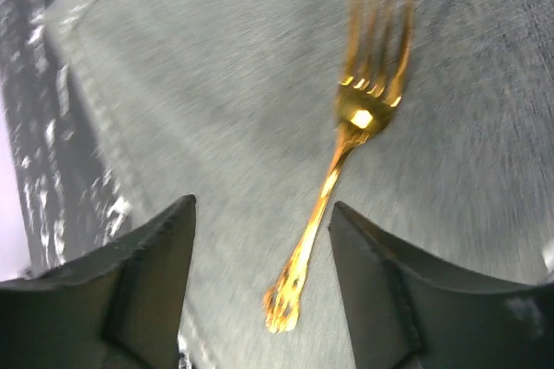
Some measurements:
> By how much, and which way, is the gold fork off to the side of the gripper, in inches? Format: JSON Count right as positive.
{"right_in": 1.8}
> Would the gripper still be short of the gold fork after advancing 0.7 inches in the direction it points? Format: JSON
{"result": true}
